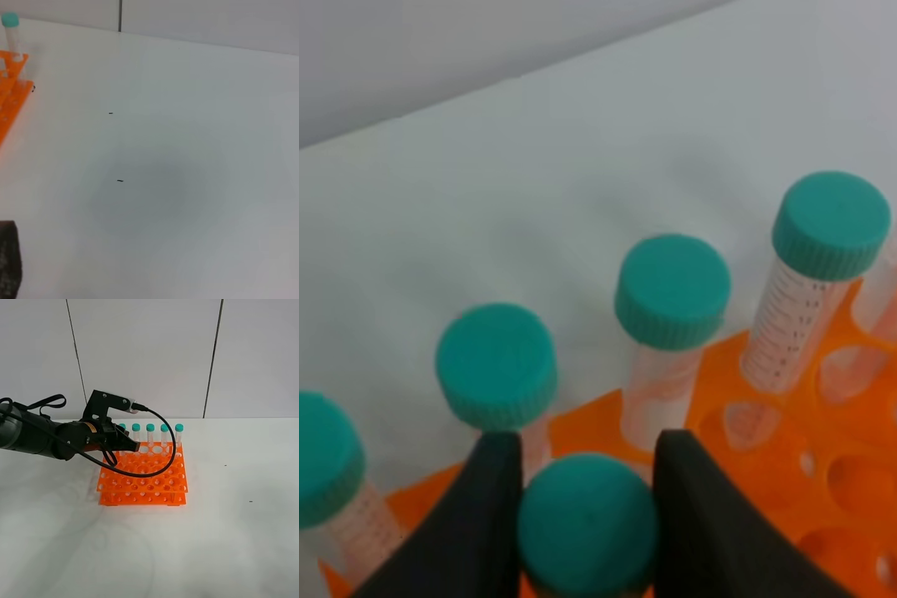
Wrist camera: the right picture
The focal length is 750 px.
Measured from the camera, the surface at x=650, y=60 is 36.7 centimeters away.
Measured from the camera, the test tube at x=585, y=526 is 10.3 centimeters away.
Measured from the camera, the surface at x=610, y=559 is 10.0 centimeters away.
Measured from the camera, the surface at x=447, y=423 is 23.6 centimeters away.
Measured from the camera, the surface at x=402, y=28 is 31.5 centimeters away.
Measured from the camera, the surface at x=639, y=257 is 15.1 centimeters away.
